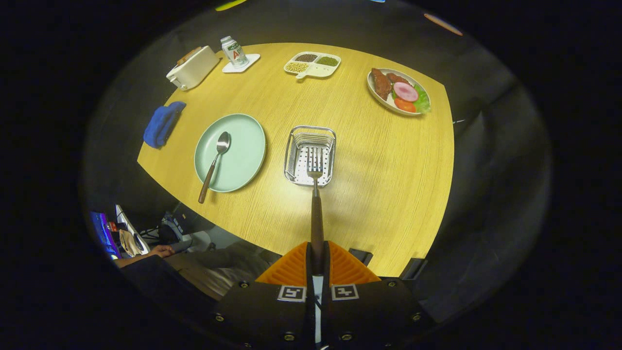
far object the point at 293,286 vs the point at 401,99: The point at 401,99.
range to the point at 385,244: 0.308 metres.
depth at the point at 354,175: 0.330 metres.
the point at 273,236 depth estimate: 0.324 metres.
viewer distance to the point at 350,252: 0.305 metres.
